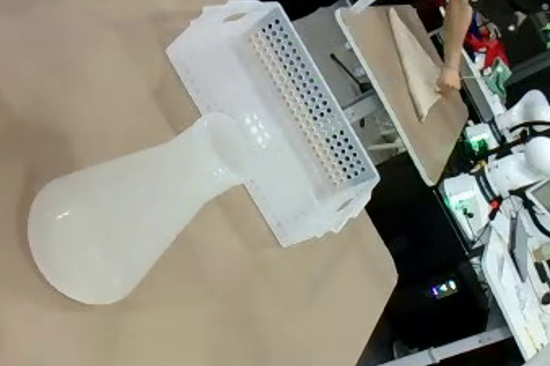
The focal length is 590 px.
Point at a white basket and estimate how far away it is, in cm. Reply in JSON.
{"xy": [233, 75], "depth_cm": 60.5}
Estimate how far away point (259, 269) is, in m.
0.62
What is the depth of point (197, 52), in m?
0.61
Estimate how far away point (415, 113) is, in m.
1.89
